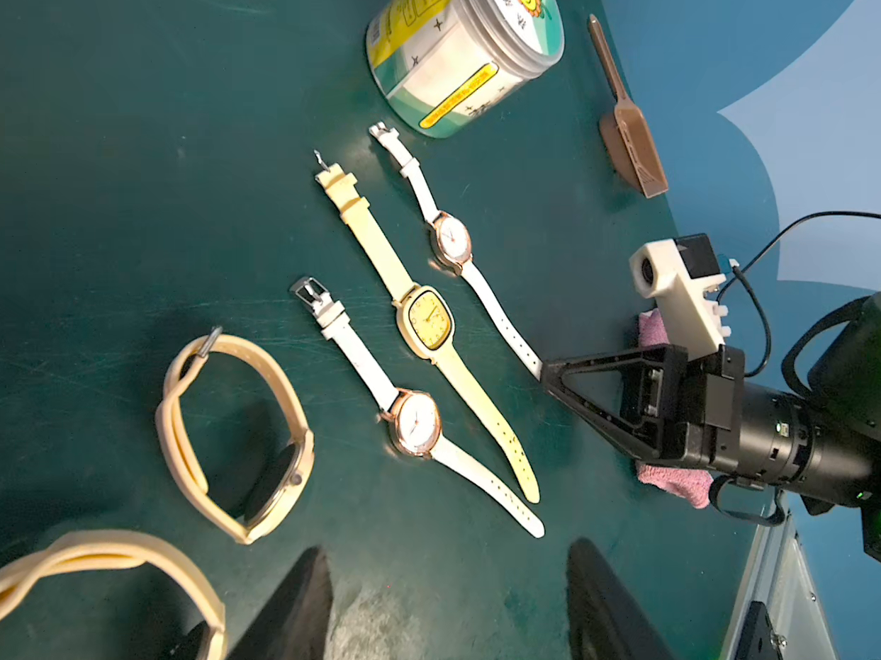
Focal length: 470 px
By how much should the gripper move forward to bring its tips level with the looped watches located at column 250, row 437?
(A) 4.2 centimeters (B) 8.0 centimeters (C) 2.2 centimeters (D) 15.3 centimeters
(B) 8.0 centimeters
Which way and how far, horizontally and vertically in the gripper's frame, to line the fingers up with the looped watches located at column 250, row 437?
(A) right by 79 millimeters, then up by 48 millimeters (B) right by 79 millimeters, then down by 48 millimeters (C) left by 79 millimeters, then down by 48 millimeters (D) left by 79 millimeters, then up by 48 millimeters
(C) left by 79 millimeters, then down by 48 millimeters
